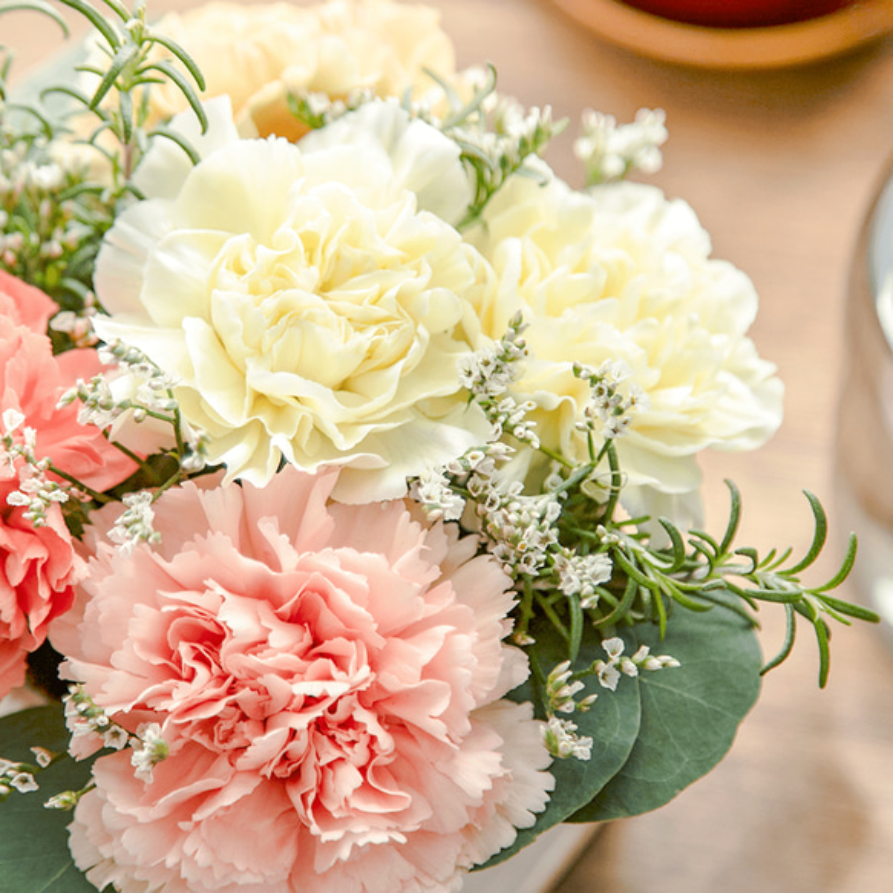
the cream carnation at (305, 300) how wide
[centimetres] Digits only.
7.2

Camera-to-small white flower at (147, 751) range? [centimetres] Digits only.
25.2

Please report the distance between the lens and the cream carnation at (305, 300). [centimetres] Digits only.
27.0

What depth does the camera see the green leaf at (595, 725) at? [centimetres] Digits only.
28.9

